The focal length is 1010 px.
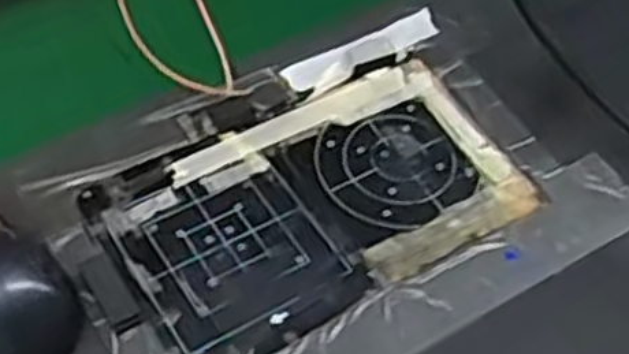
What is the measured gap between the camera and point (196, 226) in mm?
510

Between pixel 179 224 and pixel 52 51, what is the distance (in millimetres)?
289

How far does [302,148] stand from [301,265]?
0.074 metres

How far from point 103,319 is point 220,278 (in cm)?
5.8

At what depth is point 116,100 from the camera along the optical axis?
74.1 centimetres

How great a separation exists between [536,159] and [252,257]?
169mm

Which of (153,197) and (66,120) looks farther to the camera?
(66,120)

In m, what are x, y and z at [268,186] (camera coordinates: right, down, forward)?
(-0.024, 0.005, 0.528)

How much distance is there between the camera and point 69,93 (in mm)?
750

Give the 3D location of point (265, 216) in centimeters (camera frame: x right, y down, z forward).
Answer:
(-2.5, 2.0, 51.7)

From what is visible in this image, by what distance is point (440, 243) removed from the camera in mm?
512

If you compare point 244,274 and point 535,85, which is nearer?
point 244,274

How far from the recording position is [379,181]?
53.4cm

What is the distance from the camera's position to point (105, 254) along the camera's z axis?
0.492 m

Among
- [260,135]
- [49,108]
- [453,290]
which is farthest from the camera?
[49,108]

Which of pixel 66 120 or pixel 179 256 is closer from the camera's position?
pixel 179 256

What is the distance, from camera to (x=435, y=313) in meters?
0.485

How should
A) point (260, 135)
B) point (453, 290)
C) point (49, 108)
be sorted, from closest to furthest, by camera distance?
point (453, 290), point (260, 135), point (49, 108)

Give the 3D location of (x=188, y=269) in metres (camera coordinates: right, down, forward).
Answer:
(-0.061, 0.045, 0.494)

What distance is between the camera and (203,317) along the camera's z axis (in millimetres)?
479

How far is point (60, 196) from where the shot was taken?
0.512 m

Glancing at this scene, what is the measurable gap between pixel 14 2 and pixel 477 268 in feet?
1.381

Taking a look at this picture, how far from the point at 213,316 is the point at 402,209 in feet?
0.371
